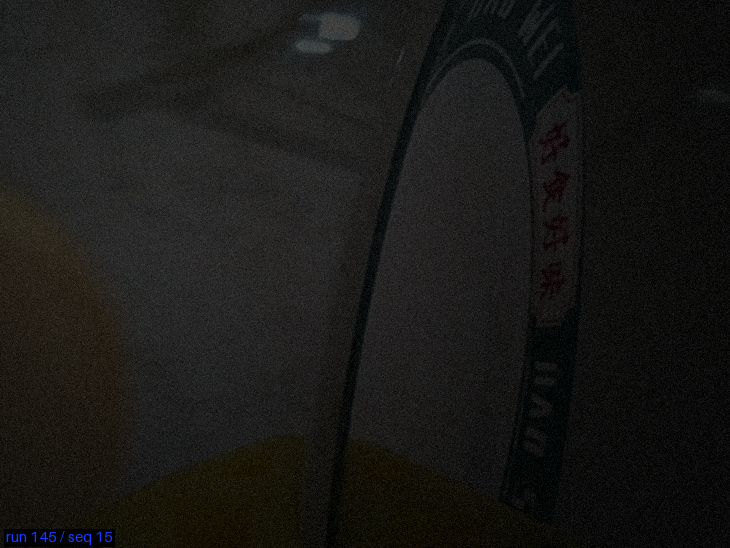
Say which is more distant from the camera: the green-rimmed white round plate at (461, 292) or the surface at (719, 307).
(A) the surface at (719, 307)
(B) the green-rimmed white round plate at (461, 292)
(A)
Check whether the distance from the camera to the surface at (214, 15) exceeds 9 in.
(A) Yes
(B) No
(A)
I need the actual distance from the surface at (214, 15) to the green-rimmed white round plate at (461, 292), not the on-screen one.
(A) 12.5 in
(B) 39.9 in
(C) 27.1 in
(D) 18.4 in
(A)
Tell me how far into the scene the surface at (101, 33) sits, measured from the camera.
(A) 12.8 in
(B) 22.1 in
(A)
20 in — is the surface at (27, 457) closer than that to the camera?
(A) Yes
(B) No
(A)
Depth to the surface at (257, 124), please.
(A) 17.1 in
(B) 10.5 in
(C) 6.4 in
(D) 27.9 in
(A)
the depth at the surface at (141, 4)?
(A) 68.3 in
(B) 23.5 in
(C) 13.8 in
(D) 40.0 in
(C)
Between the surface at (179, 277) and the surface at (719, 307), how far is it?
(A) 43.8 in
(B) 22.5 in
(B)
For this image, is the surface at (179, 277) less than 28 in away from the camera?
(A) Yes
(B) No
(A)
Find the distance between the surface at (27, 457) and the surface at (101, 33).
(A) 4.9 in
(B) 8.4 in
(B)
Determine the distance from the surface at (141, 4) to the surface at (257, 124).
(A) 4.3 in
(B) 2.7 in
(A)
